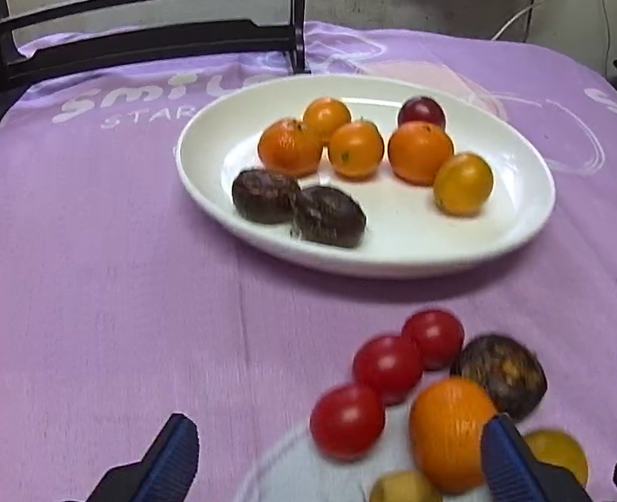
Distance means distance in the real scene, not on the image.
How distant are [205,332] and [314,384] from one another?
0.199ft

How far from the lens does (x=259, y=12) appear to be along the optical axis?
1.011m

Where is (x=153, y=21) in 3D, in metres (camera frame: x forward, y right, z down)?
(0.985, -0.375, -0.555)

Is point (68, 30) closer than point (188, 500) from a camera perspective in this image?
No

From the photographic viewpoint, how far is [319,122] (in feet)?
1.107

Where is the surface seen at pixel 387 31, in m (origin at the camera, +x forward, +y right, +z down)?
(0.587, 0.104, -0.304)

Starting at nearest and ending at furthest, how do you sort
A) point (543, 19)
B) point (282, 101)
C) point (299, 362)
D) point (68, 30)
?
point (299, 362) < point (282, 101) < point (68, 30) < point (543, 19)

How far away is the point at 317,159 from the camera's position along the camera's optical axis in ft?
1.025

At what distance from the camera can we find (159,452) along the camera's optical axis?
3.68 inches

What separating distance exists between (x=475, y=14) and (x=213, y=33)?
870 mm

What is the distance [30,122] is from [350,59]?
0.353 metres

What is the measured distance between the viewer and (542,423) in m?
0.187

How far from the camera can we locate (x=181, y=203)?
0.298 m

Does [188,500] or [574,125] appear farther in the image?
[574,125]

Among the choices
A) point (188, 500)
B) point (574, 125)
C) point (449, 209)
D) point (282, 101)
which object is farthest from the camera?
point (574, 125)

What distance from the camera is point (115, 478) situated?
83 mm

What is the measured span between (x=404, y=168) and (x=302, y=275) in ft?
0.364

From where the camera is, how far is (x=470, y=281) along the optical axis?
256 mm

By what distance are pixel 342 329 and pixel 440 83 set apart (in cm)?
33.0

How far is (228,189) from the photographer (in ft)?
0.991

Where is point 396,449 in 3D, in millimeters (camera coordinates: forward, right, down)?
(180, 36, 82)

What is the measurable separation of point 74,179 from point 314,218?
0.198 m

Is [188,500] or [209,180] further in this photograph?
[209,180]
